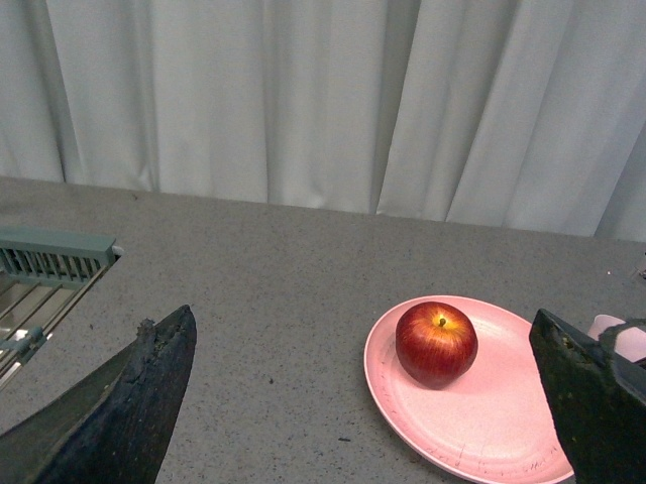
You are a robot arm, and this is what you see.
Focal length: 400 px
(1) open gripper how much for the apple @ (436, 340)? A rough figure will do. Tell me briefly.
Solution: About 8 cm.
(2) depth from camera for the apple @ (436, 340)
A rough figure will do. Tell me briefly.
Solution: Looks like 38 cm.
